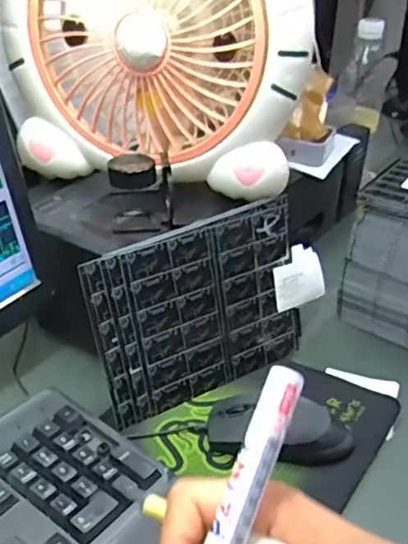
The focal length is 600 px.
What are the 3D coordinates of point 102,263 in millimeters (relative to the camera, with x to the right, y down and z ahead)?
(-74, -4, 451)

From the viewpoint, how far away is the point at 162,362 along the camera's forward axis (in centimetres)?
49.9

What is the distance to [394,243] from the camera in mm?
578

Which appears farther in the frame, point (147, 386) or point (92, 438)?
point (147, 386)

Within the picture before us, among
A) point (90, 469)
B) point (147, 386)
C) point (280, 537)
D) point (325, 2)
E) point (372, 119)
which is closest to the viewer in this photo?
point (280, 537)

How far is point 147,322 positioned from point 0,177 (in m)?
0.156

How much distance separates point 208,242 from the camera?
50.6 cm

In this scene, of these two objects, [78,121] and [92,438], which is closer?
[92,438]

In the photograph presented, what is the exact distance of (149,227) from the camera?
529mm

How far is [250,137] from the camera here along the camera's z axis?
54.3 cm

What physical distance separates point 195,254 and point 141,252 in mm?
51

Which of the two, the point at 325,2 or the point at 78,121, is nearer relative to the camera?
the point at 78,121

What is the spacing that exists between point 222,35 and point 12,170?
202mm

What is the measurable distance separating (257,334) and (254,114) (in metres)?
0.189

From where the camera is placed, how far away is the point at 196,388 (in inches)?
20.52

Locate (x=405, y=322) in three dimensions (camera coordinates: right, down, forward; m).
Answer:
(0.202, 0.052, 0.598)

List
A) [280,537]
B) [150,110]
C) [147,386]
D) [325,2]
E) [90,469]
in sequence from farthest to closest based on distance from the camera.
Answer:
[325,2]
[150,110]
[147,386]
[90,469]
[280,537]

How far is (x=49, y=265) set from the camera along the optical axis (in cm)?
52.3

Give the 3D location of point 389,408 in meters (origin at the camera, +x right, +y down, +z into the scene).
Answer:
(0.164, 0.121, 0.515)

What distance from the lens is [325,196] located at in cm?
77.1

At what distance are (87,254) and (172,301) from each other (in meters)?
0.086

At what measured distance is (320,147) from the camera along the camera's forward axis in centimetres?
66.3

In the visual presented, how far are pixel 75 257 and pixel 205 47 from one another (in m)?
0.202
